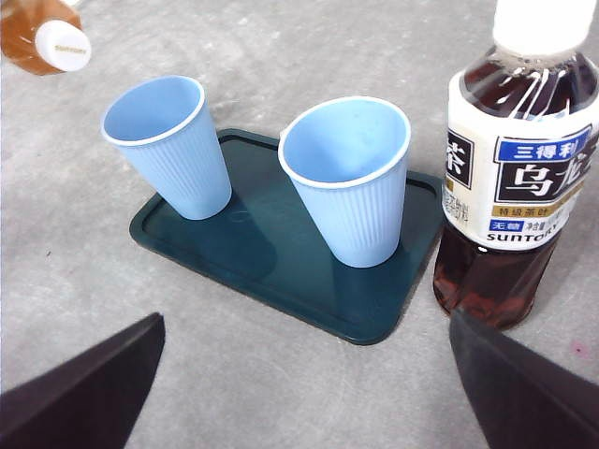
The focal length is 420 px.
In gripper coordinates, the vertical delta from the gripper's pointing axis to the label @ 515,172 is three centimetres up.
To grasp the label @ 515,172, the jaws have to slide right.
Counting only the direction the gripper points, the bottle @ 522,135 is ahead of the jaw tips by five centimetres.
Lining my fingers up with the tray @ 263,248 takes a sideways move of four centimetres to the left.
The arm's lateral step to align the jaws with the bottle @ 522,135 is eight centimetres to the right.
